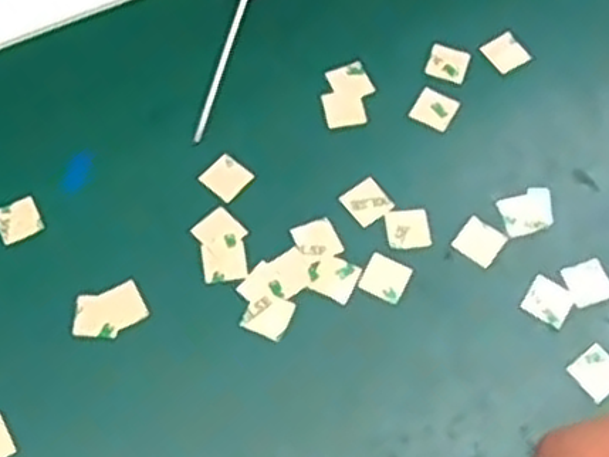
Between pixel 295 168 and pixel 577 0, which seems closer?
pixel 295 168

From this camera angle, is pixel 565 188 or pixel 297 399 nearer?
pixel 297 399

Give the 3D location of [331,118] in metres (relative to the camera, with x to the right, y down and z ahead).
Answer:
(0.010, -0.043, 0.373)

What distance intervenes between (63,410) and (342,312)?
10.2 cm

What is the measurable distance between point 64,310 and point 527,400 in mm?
164

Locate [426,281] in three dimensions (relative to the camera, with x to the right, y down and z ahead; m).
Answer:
(0.044, 0.019, 0.345)

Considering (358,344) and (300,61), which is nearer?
(358,344)

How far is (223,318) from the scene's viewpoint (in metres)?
0.34

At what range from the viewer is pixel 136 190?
0.35 meters

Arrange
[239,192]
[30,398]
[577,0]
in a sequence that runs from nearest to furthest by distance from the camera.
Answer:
1. [30,398]
2. [239,192]
3. [577,0]

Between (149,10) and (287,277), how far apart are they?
13.0cm

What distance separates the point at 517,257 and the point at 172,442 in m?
0.14

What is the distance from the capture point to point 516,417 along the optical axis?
32.6cm

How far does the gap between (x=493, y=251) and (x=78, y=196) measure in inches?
6.09

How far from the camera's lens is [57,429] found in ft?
1.03

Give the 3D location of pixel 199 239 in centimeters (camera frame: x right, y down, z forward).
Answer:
(-3.9, 0.4, 34.7)

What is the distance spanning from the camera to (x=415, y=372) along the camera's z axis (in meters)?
0.33

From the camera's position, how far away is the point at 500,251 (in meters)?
0.35

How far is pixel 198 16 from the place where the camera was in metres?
0.39

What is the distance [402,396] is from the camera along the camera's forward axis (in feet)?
1.07

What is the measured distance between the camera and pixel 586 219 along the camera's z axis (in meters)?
0.36

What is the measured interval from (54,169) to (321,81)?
0.11 metres

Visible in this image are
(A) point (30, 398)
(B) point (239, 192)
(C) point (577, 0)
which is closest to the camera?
(A) point (30, 398)
